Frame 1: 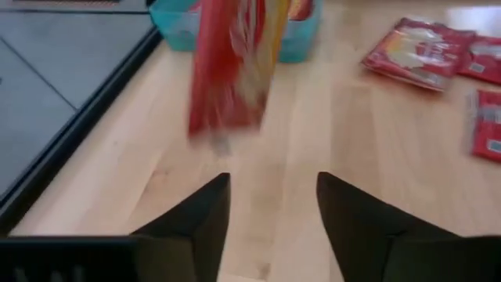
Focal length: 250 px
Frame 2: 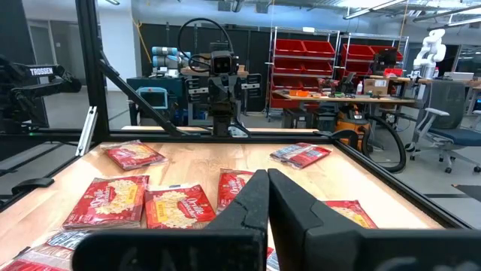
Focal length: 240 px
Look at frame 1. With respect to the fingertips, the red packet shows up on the right side of the frame.
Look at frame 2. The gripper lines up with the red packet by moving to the right.
